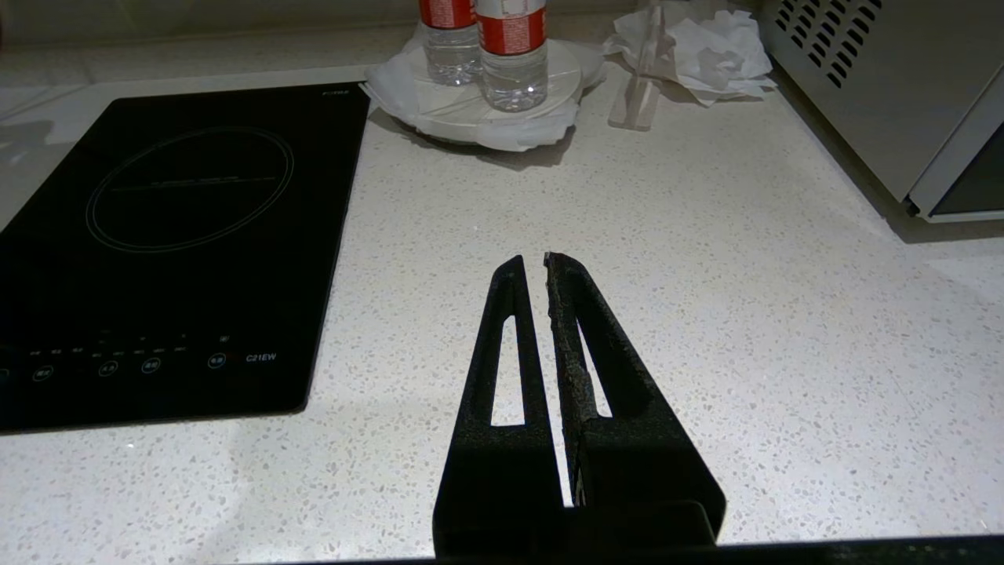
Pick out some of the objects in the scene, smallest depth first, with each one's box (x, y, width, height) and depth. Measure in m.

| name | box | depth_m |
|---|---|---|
| silver microwave oven | [760, 0, 244, 222] | 0.384 |
| black induction cooktop | [0, 83, 369, 349] | 0.418 |
| clear plastic water bottle | [476, 0, 72, 112] | 0.452 |
| white plate | [407, 41, 175, 102] | 0.499 |
| clear plastic water bottle | [420, 0, 61, 86] | 0.509 |
| crumpled white tissue | [363, 34, 241, 117] | 0.520 |
| crumpled white tissue | [604, 0, 172, 106] | 0.540 |

